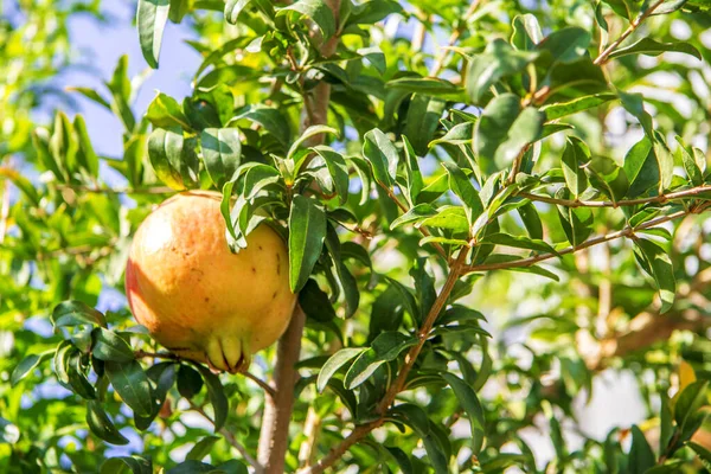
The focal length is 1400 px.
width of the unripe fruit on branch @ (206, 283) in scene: 8.8 centimetres
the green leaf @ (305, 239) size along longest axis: 4.5 centimetres
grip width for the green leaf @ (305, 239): 1.6 centimetres
